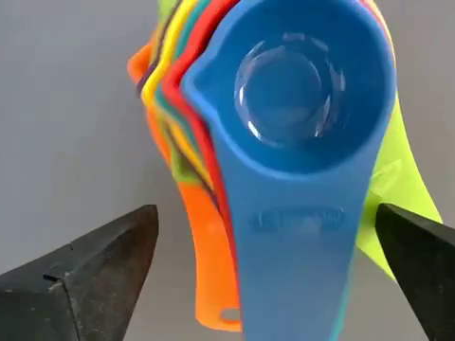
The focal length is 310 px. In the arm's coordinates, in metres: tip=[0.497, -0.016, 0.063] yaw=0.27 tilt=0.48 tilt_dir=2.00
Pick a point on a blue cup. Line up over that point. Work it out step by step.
Blue cup: pixel (297, 85)
Going straight down, the gripper lands at: (276, 223)
Error right in the picture ≈ 0.006 m
Error up in the picture ≈ 0.044 m
Picture right, in the arm's axes = (cos(yaw), sin(yaw)) = (cos(0.27), sin(0.27)) = (0.964, 0.267)
Picture up, in the arm's axes = (-sin(yaw), cos(yaw)) = (-0.267, 0.964)
Move = error right · picture right + error up · picture up = 0.006 · (0.964, 0.267) + 0.044 · (-0.267, 0.964) = (-0.006, 0.044) m
Goal = tip + move = (0.497, -0.016) + (-0.006, 0.044) = (0.491, 0.028) m
Distance to move = √((-0.006)² + 0.044²) = 0.044 m
Lined up to begin with (within 0.02 m)? 0.044 ≥ 0.02, so no
